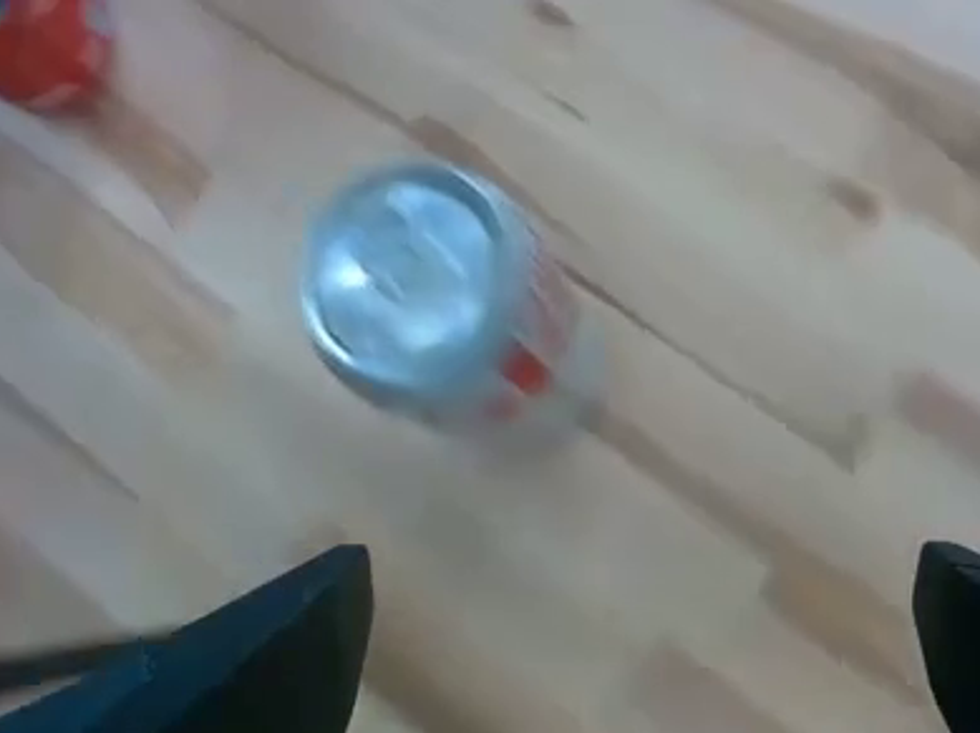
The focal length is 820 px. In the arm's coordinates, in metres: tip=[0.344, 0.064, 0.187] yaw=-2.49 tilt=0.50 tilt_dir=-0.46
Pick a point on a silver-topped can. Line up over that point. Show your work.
Silver-topped can: at (447, 323)
Where the gripper would land: (734, 548)
Error right in the picture ≈ -0.060 m
Error up in the picture ≈ 0.057 m
Picture right, in the arm's axes = (cos(yaw), sin(yaw)) = (cos(-2.49), sin(-2.49)) = (-0.795, -0.606)
Picture up, in the arm's axes = (-sin(yaw), cos(yaw)) = (0.606, -0.795)
Move = error right · picture right + error up · picture up = -0.060 · (-0.795, -0.606) + 0.057 · (0.606, -0.795) = (0.082, -0.009) m
Goal = tip + move = (0.344, 0.064) + (0.082, -0.009) = (0.426, 0.055) m
Distance to move = √(0.082² + (-0.009)²) = 0.082 m
Lined up already (within 0.02 m)? 0.082 ≥ 0.02, so no
